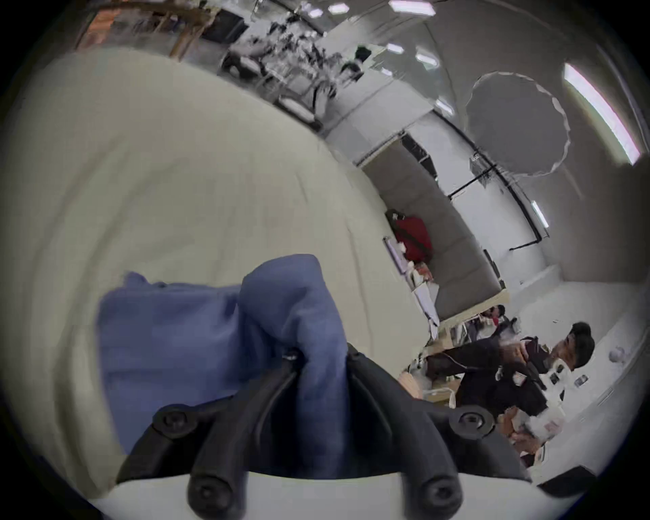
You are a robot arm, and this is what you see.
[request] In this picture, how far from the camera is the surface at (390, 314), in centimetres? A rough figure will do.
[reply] 43 centimetres
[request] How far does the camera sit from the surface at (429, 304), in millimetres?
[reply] 724 millimetres
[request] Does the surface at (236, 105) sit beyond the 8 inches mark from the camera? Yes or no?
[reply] yes
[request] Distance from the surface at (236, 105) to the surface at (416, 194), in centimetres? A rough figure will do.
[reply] 95 centimetres
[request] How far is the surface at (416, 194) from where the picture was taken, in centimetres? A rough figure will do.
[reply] 95 centimetres
